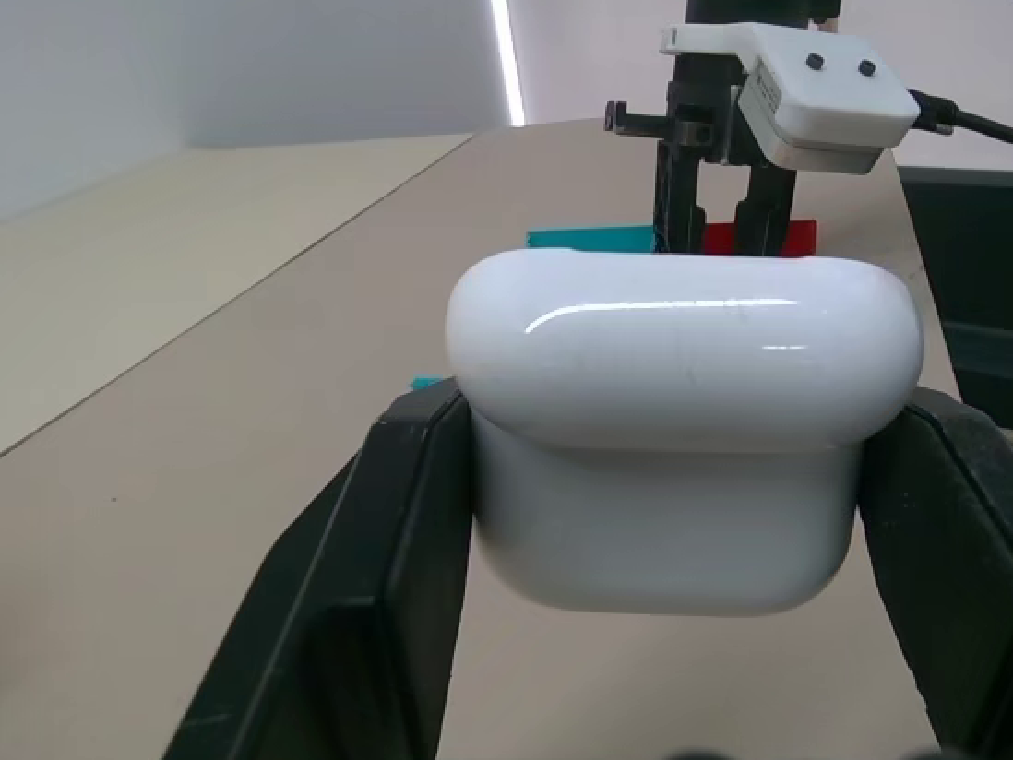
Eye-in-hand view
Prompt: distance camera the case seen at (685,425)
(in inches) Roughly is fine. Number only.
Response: 3

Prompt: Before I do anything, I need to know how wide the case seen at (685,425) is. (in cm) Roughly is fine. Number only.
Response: 4

